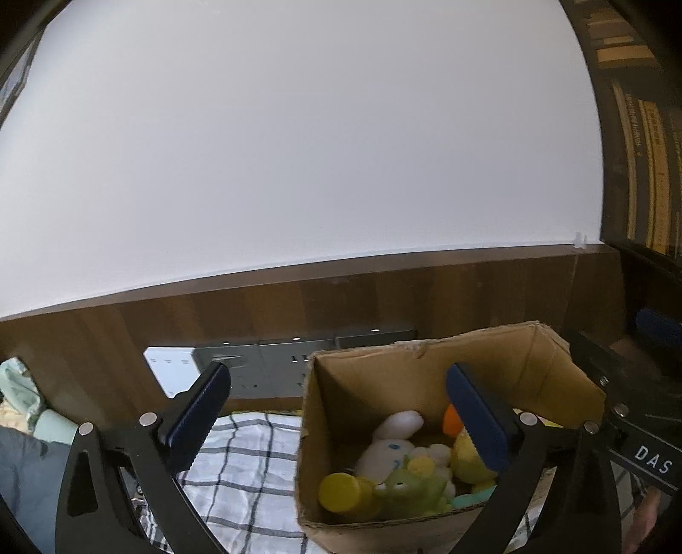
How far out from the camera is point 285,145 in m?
0.232

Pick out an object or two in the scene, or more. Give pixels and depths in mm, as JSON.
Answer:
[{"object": "cardboard box", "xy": [382, 379], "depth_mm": 225}, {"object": "yellow duck", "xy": [467, 457], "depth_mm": 173}, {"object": "yellow bottle", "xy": [341, 492], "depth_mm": 131}, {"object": "white plush", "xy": [391, 448], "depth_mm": 203}, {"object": "green toy", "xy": [409, 486], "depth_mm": 137}, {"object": "checked cloth", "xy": [238, 460], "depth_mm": 252}]

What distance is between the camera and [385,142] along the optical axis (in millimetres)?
232

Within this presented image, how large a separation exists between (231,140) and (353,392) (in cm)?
28.1

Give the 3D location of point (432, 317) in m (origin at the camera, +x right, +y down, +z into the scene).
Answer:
(0.101, 0.030, 0.265)

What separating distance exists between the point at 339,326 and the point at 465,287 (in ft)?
0.455

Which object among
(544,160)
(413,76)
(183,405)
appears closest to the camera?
(183,405)

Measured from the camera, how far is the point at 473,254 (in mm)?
256

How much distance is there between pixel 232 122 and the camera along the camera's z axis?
0.218 metres

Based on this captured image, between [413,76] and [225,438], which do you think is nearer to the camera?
[413,76]

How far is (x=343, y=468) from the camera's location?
0.760 ft

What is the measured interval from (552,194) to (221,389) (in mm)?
407

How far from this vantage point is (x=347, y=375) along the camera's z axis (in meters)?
0.223

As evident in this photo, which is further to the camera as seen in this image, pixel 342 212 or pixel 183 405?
pixel 342 212

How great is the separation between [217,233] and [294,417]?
242 millimetres

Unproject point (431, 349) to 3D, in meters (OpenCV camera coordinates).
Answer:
(0.081, 0.052, 0.214)

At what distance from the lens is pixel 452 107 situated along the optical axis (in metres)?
0.212

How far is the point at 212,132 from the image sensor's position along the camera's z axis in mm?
220
